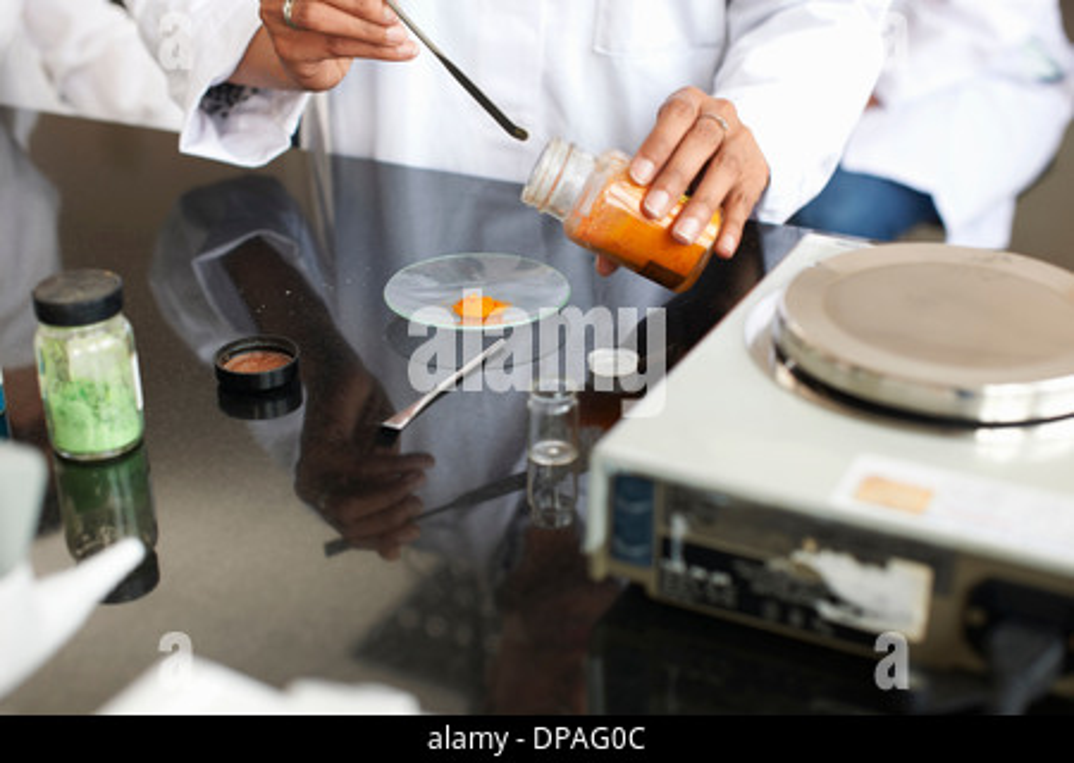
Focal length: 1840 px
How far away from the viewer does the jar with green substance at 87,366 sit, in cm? about 84.3 cm
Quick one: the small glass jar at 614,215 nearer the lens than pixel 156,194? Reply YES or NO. YES
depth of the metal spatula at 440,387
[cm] about 93.6 cm
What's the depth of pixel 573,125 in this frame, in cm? about 126.2 cm
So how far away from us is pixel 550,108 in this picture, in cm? about 126.6 cm
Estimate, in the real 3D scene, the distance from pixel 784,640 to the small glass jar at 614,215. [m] about 0.267 m
